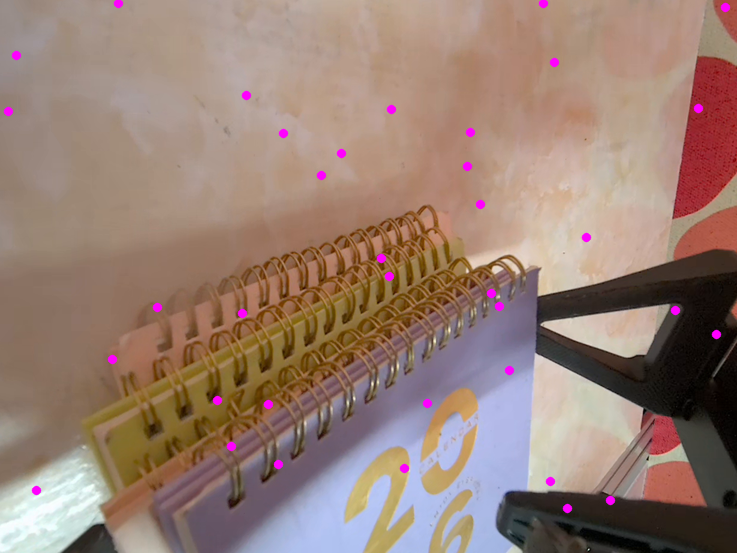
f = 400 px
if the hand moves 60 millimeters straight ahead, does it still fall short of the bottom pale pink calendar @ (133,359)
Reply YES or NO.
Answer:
NO
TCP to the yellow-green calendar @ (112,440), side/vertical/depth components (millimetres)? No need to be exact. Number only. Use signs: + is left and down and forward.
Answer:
(47, -21, 9)
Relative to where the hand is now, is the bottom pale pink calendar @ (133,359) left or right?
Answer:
left
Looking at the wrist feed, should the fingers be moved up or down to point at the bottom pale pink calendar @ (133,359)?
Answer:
up
